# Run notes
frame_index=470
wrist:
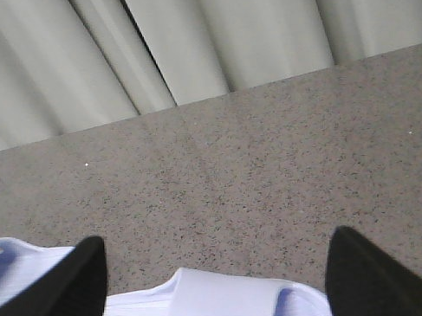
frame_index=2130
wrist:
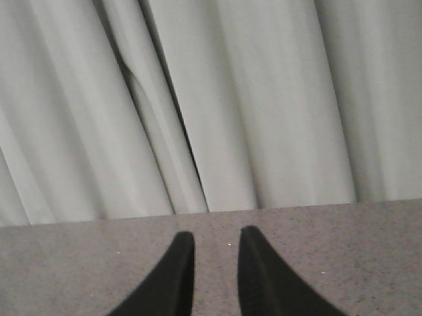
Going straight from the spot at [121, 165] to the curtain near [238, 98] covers 27.2 centimetres.
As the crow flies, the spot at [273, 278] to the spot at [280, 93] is 53.4 centimetres.
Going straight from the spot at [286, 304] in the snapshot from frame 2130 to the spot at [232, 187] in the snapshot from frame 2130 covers 58.9 centimetres.
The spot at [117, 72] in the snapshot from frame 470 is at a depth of 71.3 centimetres.
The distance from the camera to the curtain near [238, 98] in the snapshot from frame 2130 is 62.4 centimetres.
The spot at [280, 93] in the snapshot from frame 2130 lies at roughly 59.0 centimetres from the camera.
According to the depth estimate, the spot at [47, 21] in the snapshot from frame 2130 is 66.9 centimetres from the camera.
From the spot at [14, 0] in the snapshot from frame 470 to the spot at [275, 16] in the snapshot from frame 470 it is 40.5 centimetres.
